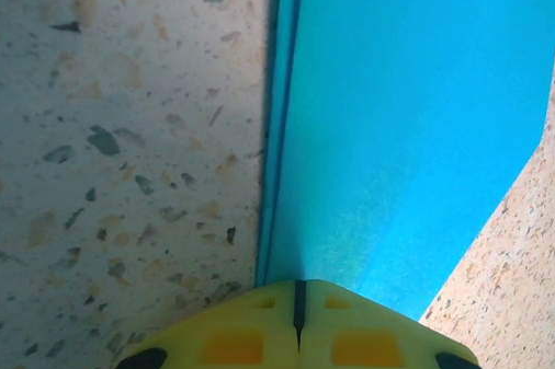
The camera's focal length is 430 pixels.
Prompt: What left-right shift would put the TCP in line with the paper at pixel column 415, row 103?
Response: right: 1 inch

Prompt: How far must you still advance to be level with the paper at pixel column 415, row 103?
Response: 1 inch

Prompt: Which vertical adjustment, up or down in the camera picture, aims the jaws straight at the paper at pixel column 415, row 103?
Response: up

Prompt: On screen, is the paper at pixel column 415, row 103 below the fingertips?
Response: no

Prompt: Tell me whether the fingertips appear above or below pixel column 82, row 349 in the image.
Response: above

